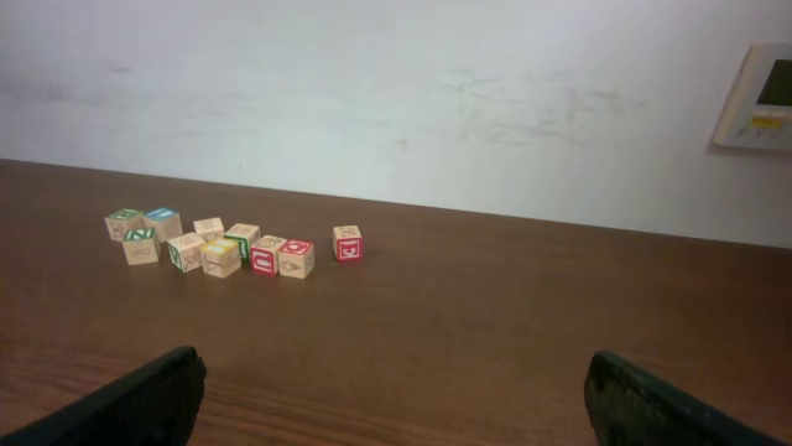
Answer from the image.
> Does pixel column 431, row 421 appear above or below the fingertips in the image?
below
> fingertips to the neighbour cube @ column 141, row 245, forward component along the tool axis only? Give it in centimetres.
around 31.5 centimetres
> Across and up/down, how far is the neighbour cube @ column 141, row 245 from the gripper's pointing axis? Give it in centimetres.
27.9 centimetres to the left / 13.6 centimetres down
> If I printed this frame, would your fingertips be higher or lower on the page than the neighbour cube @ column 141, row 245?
lower
